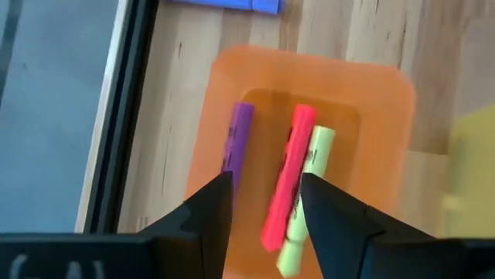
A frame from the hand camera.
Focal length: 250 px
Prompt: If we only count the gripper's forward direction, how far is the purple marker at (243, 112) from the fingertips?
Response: Roughly 107 millimetres.

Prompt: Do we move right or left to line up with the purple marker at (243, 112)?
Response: Should be left.

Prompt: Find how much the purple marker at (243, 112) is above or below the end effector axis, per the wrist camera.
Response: Around 7 millimetres up, I think.

